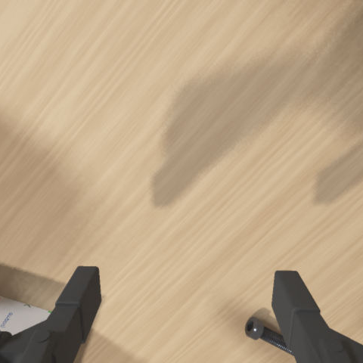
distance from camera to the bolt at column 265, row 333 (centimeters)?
19.3 cm.
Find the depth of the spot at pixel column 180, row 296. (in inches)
Looks like 7.7 in.
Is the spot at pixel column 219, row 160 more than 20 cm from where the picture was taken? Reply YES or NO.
NO
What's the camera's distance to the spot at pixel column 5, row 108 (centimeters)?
Maybe 16.1 cm.
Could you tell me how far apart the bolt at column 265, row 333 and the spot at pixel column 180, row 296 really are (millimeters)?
~55 mm
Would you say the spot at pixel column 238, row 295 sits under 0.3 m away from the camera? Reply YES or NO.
YES
